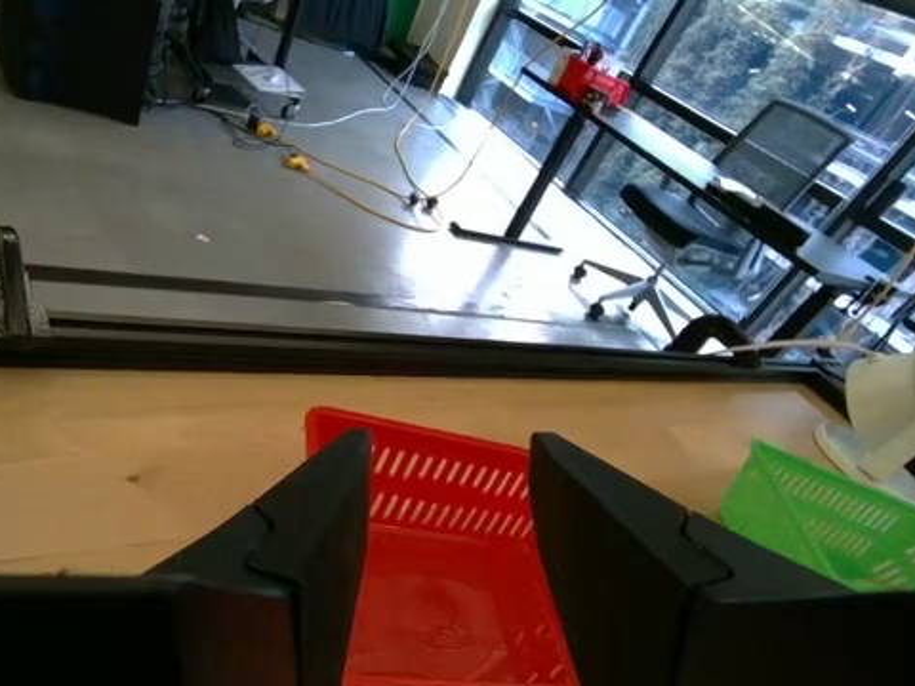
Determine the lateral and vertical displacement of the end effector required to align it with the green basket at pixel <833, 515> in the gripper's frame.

298 mm to the right; 199 mm down.

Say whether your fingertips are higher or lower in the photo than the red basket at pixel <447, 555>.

Higher.

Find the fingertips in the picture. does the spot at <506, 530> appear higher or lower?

Lower.

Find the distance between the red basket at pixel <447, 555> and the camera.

298 mm.

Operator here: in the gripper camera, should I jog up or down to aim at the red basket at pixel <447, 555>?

Down.

